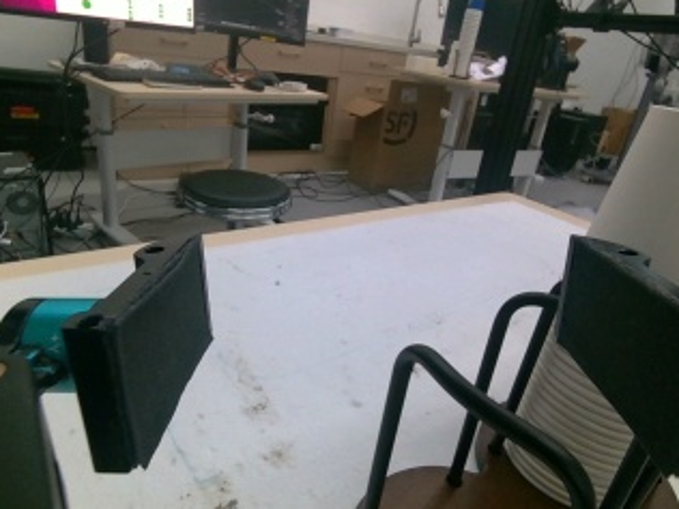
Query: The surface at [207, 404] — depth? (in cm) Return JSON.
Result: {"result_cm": 29.0}
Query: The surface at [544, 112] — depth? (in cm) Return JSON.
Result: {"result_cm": 275.2}
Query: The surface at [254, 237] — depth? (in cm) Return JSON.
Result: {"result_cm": 52.9}
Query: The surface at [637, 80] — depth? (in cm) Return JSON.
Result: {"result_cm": 447.4}
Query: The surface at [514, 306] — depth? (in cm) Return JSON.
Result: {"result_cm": 20.1}
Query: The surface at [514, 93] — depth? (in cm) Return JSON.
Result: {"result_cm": 147.4}
